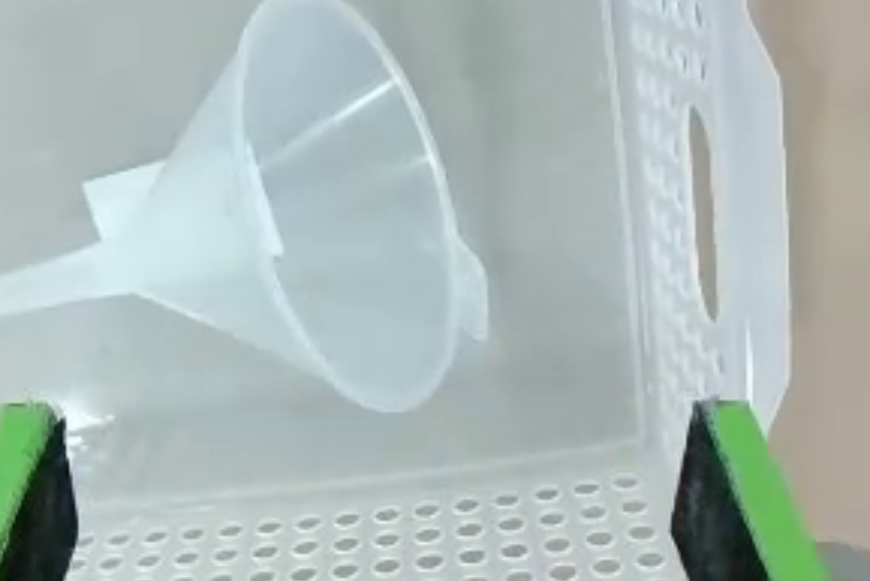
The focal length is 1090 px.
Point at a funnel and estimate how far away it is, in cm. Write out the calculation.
Location: (353, 197)
Edge pixels: (158, 160), (406, 410)
Size in the image = sqrt((406 - 158)**2 + (410 - 160)**2) = 352 px
True size ~ 10.4 cm
Distance from the camera = focal length * true size / size in the image = 1090 * 10.4 / 352 = 32.2 cm
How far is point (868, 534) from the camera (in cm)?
32.7
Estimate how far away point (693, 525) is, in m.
0.129
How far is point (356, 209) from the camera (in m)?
0.304
